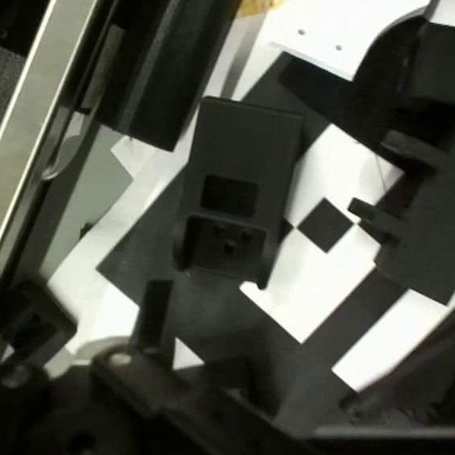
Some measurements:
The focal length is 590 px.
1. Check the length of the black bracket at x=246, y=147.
Roughly 80 millimeters.
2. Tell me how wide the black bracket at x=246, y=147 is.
Probably around 44 millimeters.
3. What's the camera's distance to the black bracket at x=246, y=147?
Approximately 246 millimeters.
